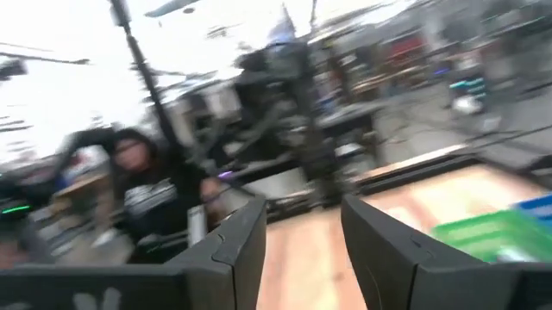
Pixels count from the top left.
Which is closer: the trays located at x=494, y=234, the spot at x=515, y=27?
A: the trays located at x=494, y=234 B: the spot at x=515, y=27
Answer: A
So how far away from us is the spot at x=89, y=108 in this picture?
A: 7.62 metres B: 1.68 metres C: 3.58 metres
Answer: C
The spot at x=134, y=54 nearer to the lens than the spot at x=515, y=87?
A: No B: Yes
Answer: B
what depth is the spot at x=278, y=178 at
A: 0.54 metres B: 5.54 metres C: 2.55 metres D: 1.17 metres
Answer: D
